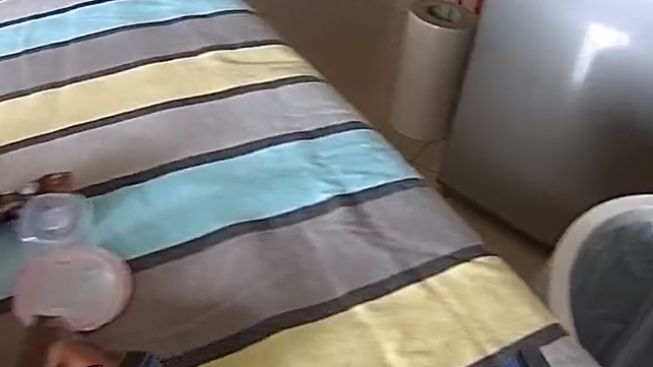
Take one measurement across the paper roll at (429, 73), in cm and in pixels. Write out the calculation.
Real size ≈ 27.8 cm
Edges: (415, 141), (445, 0)
Apparent size = √((445 - 415)² + (141 - 0)²) = 144 px
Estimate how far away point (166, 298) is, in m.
0.237
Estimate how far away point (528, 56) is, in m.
0.838
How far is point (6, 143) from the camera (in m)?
0.296
